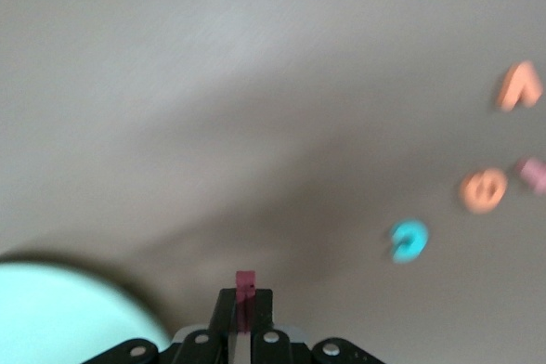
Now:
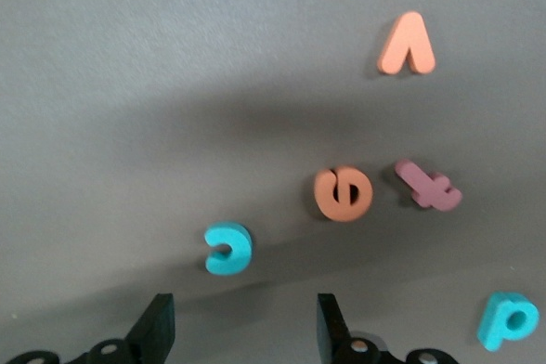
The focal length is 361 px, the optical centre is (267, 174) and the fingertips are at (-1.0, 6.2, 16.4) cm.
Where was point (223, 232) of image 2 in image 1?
[405, 226]
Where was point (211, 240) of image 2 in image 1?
[398, 233]
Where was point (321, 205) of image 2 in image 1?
[472, 199]
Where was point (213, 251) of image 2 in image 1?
[396, 242]
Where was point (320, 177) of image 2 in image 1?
[469, 180]
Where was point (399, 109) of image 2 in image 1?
[517, 128]
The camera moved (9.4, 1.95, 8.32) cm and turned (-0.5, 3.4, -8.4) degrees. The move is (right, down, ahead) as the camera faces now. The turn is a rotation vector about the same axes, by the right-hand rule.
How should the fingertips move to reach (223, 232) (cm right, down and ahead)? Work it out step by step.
In image 1: (405, 226)
Lens distortion: small
Without the rotation = (405, 226) rotated by (0.5, -3.4, 8.4) degrees = (372, 239)
Parallax in x = 372 - 223 = 149 px
Pixels from centre = 372 - 267 = 105 px
Depth = (focal length * move right - pixels from centre * move ahead) / parallax = (361 * 9.4 - 105 * 8.32) / 149 = (3393.4 - 873.6) / 149 = 2519.8 / 149 = 16.9 cm
Right of the camera = (x - centre x) * depth / focal length = (223 - 267) * 16.9 / 361 = -2.1 cm
Down from the camera = (y - centre y) * depth / focal length = (232 - 174) * 16.9 / 361 = 2.7 cm
From the fingertips = (right, down, depth) - fingertips = (-2.1, 2.7, 16.9) - (-1.0, 6.2, 16.4) = (-1.1, -3.5, 0.5) cm
Between the fingers? no
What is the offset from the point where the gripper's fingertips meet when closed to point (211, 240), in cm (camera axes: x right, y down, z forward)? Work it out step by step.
In image 1: (398, 233)
Lens distortion: small
Without the rotation = (398, 233) rotated by (0.5, -3.4, 8.4) degrees = (365, 245)
Parallax in x = 365 - 211 = 154 px
Pixels from centre = 365 - 267 = 98 px
Depth = (focal length * move right - pixels from centre * move ahead) / parallax = (361 * 9.4 - 98 * 8.32) / 154 = (3393.4 - 815.36) / 154 = 2578.04 / 154 = 16.7 cm
Right of the camera = (x - centre x) * depth / focal length = (211 - 267) * 16.7 / 361 = -2.6 cm
Down from the camera = (y - centre y) * depth / focal length = (240 - 174) * 16.7 / 361 = 3.1 cm
From the fingertips = (right, down, depth) - fingertips = (-2.6, 3.1, 16.7) - (-1.0, 6.2, 16.4) = (-1.6, -3.1, 0.3) cm
Between the fingers? no
